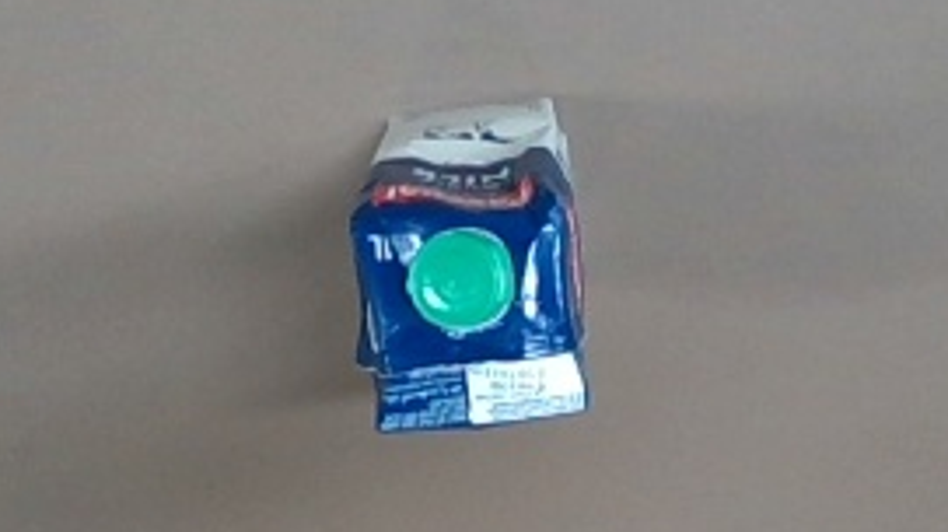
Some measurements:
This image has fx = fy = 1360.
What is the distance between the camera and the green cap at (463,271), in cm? Approximately 42.4 centimeters
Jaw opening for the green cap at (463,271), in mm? Approximately 33 millimeters
